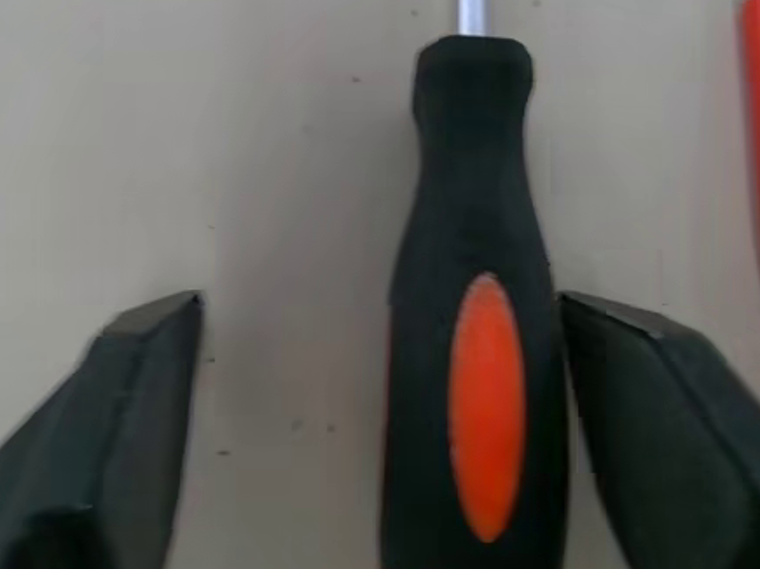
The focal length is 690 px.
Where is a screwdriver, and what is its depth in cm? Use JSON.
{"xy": [476, 384], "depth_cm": 8.5}
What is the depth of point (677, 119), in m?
0.116
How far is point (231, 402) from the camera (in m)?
0.103
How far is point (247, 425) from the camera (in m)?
0.102
